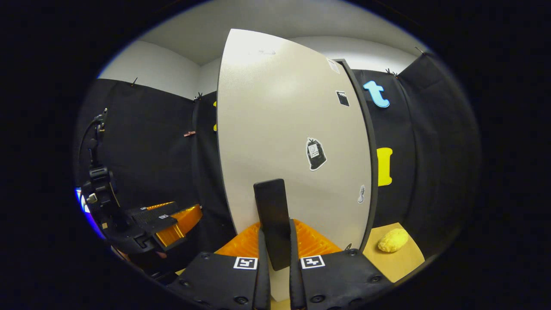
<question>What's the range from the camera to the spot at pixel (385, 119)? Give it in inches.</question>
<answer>26.6 inches</answer>
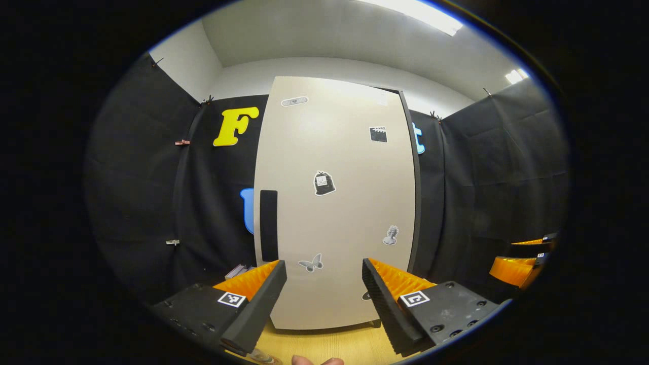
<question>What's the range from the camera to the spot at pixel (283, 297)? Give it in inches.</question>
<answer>12.5 inches</answer>
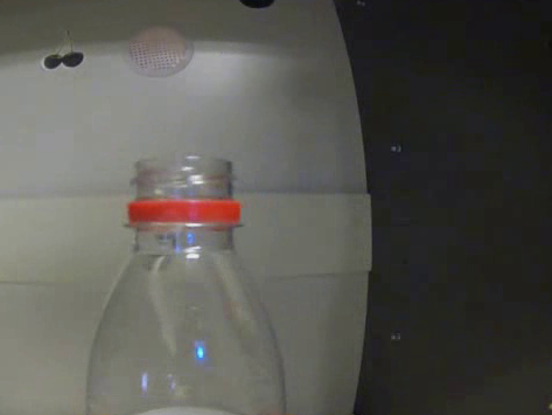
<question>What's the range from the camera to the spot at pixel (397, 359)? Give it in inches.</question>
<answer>10.0 inches</answer>
